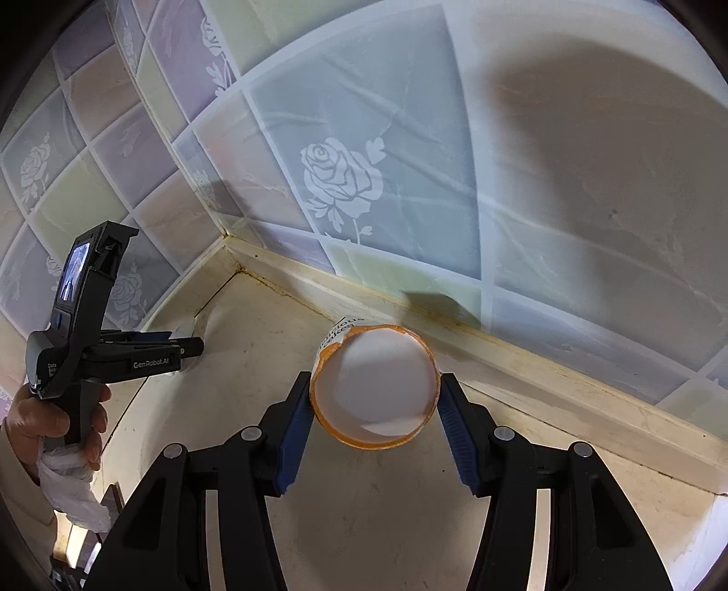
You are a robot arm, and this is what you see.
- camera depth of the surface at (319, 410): 9.7 cm
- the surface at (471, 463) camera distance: 6.7 cm
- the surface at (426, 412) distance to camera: 9.9 cm
